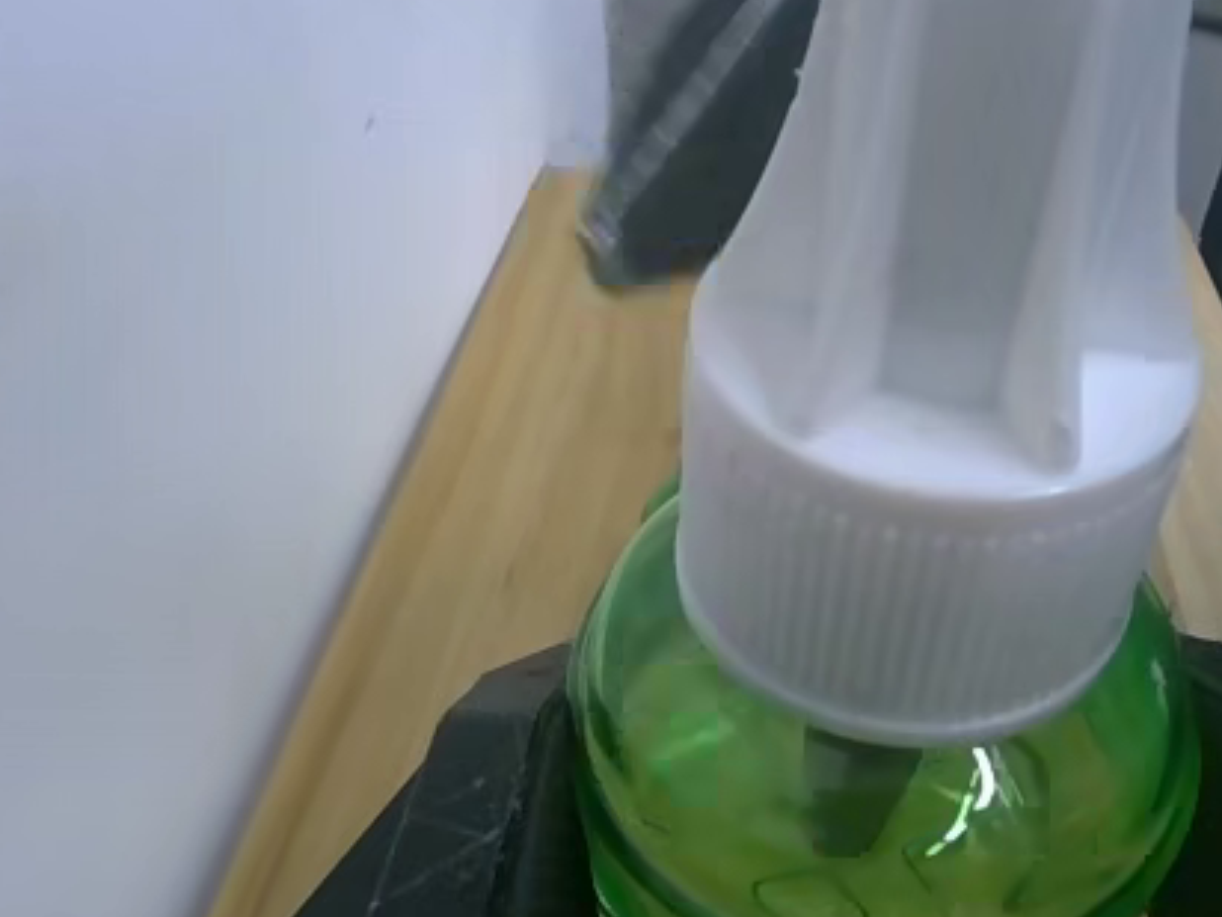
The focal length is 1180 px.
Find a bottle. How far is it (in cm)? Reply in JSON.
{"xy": [888, 776], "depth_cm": 6.4}
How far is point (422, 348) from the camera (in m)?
0.386
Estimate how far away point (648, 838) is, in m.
0.071
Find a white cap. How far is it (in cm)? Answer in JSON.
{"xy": [947, 363], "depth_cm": 5.6}
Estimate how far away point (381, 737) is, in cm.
29.1
